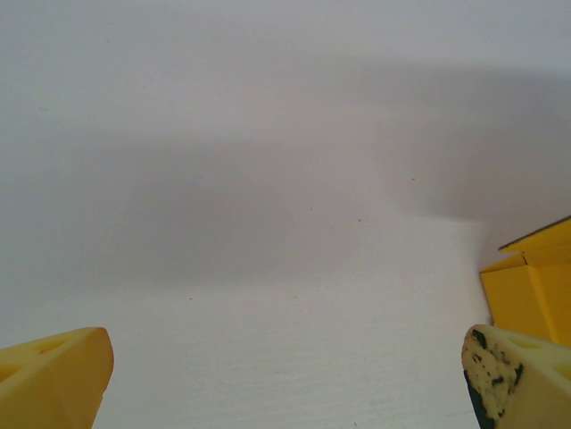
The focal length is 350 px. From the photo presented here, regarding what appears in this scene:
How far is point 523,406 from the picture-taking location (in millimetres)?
71

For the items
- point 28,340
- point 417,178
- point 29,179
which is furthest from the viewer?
point 417,178

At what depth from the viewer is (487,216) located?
0.265 m

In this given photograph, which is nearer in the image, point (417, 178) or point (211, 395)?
point (211, 395)

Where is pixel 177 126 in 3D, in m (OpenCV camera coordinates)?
(-0.072, -0.060, 0.238)

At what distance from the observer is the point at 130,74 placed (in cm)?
24.3

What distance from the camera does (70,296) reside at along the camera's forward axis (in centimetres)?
19.5

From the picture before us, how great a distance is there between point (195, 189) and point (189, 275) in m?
0.055

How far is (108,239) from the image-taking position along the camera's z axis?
20.8 cm

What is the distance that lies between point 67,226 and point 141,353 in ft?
0.283

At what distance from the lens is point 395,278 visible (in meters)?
0.236

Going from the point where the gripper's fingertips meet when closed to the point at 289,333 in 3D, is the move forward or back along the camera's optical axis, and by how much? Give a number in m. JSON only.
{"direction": "forward", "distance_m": 0.119}

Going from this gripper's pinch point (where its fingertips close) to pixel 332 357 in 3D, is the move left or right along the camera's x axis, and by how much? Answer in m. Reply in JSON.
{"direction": "right", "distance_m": 0.029}

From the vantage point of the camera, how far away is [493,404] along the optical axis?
0.080m

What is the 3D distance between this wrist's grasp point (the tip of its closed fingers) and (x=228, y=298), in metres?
0.124

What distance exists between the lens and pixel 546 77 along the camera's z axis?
0.324m

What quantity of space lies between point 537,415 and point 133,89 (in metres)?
0.262

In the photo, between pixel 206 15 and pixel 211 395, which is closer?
pixel 211 395

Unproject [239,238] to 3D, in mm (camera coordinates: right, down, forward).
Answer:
(-27, 15, 224)

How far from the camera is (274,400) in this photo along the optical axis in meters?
0.199

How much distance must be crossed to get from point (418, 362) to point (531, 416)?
0.168 m

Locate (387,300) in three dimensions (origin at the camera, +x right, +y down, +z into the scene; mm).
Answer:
(70, 57, 230)

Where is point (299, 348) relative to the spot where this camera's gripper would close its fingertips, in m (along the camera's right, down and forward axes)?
(0.008, 0.046, 0.118)

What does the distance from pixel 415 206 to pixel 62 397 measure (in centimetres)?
23.6

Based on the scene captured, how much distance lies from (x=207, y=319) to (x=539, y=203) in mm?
271

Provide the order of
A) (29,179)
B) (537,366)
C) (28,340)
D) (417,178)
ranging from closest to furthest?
(537,366) < (28,340) < (29,179) < (417,178)

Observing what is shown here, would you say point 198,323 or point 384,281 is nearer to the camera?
point 198,323
